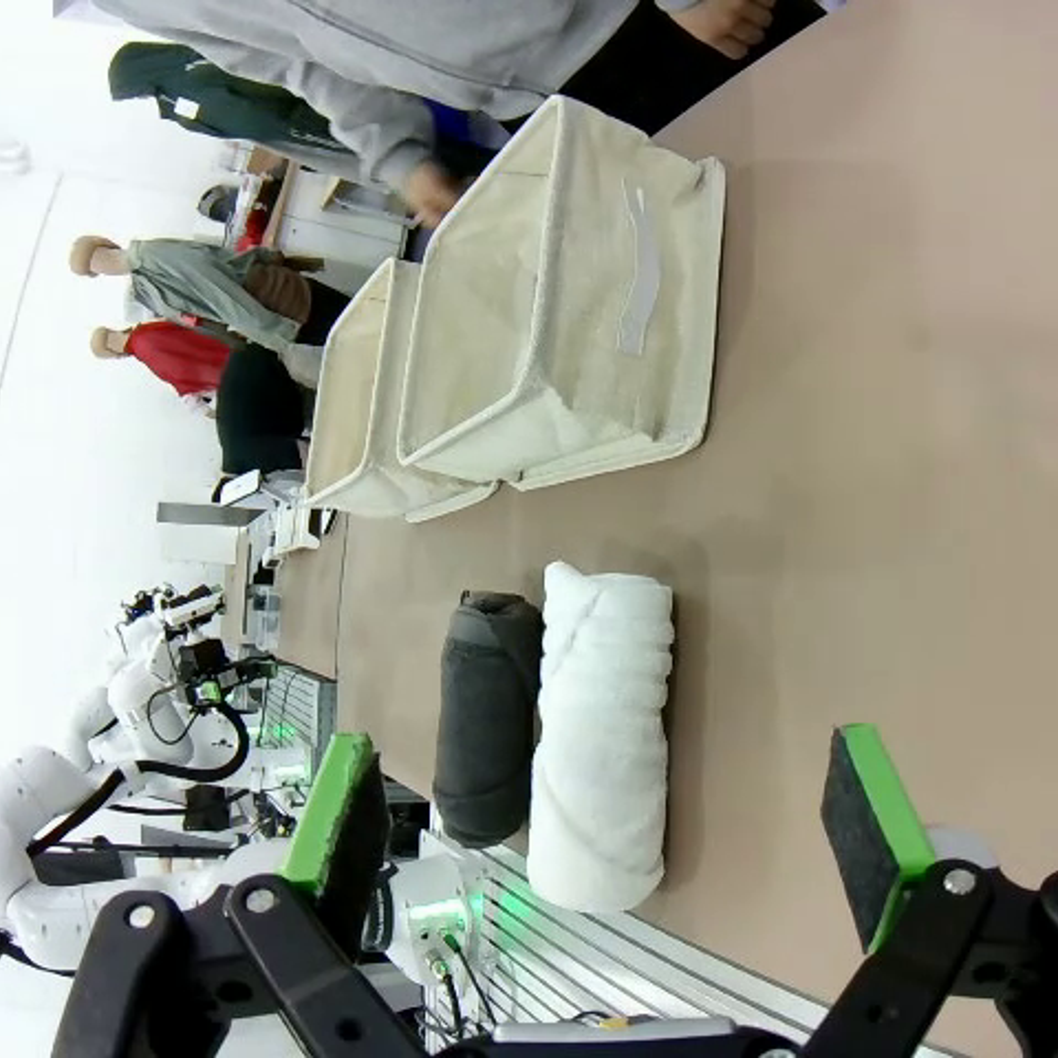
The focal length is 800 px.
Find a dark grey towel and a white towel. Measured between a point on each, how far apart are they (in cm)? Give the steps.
Dark grey towel: pixel (492, 651), depth ≈ 61.3 cm
White towel: pixel (600, 759), depth ≈ 46.0 cm
Difference in the image plane ≈ 9.8 cm
Depth difference = 61.3 - 46.0 = 15.3 cm
Straight-line distance = sqrt(difference in the image plane^2 + depth difference^2) = sqrt(9.8^2 + 15.3^2) = 18.2 cm
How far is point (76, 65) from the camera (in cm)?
319.4
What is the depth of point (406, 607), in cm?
97.8
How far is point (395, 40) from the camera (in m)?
0.66
